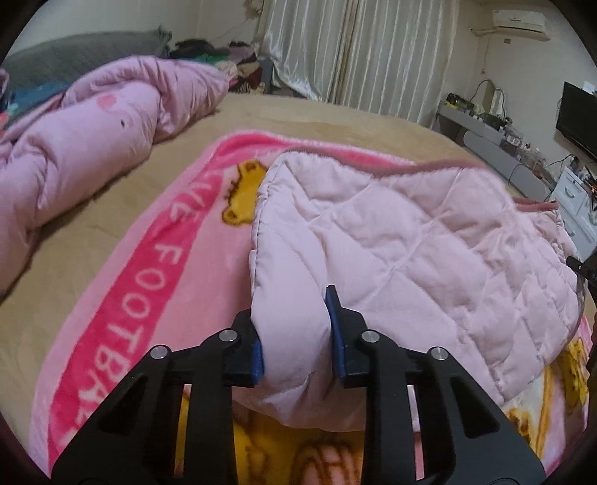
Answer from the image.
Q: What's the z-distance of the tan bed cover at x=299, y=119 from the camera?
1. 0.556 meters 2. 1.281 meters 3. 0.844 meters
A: 3
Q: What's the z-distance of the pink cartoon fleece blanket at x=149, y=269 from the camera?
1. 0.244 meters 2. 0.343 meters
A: 1
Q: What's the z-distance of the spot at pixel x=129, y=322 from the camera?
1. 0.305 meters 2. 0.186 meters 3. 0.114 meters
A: 2
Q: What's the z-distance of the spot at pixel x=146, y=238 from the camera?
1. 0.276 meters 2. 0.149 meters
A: 1
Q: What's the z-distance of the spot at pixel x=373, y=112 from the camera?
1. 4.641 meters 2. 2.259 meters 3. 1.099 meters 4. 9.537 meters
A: 2
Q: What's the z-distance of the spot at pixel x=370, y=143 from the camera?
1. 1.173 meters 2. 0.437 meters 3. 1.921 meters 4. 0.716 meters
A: 4
